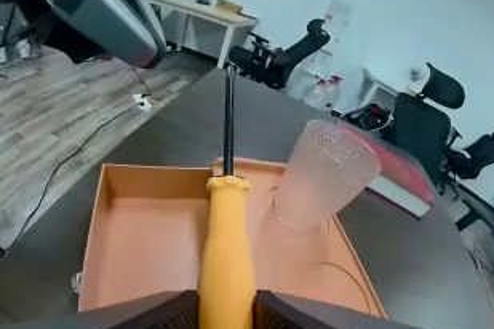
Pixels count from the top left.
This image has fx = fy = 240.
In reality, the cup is 66 mm wide.
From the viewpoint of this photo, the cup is 181 mm away.
